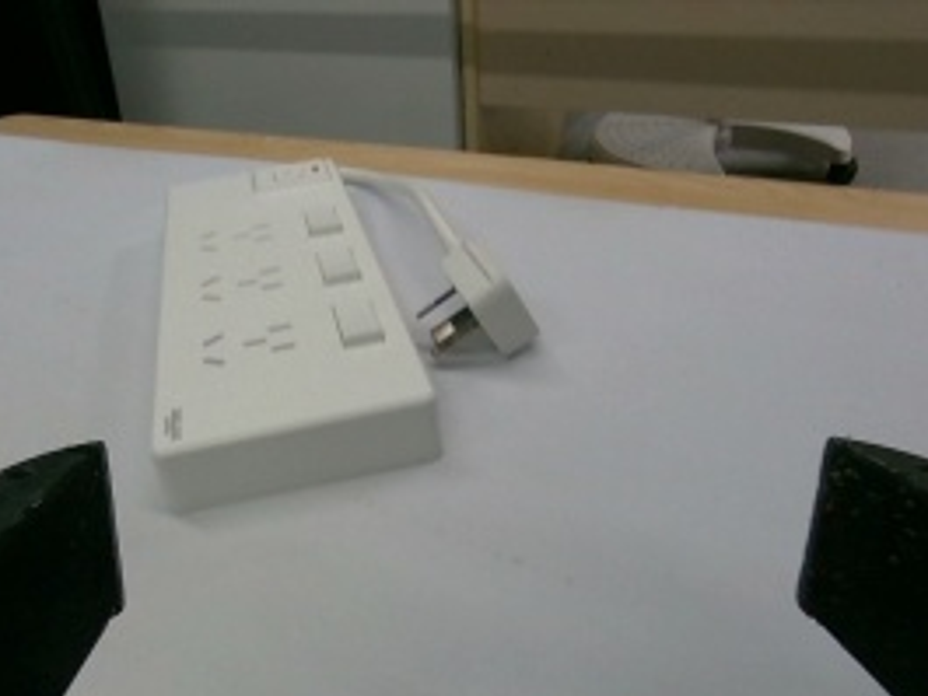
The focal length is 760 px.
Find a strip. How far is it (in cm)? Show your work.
Position in the image: (285, 344)
Opposite edges: (158, 353), (398, 303)
Apparent span = √((398 - 158)² + (353 - 303)²) = 245 px
True span ≈ 8.4 cm
Distance from the camera = focal length × true span / apparent span = 760 × 8.4 / 245 = 26.1 cm
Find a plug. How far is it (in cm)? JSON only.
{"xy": [488, 306], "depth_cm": 25.9}
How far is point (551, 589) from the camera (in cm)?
19.6
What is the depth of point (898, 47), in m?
1.152
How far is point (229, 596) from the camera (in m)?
0.205
